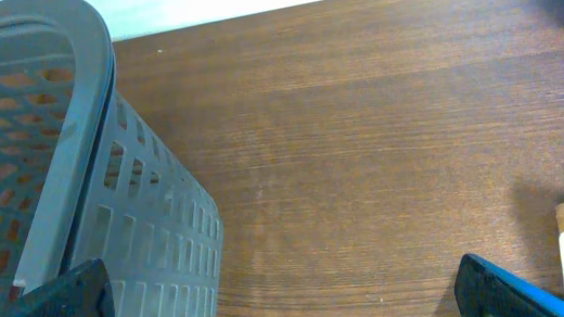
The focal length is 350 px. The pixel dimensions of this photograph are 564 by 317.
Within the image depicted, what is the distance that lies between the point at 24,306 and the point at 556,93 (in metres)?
0.490

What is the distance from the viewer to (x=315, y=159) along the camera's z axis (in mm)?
431

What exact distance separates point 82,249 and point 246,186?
29.0cm

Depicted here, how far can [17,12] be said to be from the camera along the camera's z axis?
196mm

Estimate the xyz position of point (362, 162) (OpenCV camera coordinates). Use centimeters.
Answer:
(9.5, 0.4, 41.4)

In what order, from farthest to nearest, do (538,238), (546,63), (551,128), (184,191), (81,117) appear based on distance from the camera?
(546,63), (551,128), (538,238), (184,191), (81,117)

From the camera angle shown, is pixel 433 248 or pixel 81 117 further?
pixel 433 248

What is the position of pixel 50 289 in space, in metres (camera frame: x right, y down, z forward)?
(-0.051, 0.029, 0.077)

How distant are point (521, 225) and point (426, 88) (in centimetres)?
18.3

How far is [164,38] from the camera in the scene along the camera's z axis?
57.6 centimetres

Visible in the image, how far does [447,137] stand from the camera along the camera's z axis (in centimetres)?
40.0

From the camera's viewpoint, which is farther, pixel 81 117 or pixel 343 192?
pixel 343 192

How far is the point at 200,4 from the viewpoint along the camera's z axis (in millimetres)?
540

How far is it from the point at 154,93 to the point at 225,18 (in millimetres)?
163

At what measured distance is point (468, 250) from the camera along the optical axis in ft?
1.155

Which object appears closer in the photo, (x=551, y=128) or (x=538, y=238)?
(x=538, y=238)

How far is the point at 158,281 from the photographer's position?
24.9cm

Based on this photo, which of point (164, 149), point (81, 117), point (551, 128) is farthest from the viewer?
point (551, 128)

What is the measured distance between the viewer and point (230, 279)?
0.401 m

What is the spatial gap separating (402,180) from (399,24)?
22.3cm

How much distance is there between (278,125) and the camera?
0.462 meters

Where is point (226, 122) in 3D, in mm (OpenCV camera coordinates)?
(-77, -50, 484)

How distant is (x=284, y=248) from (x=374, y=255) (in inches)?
3.88
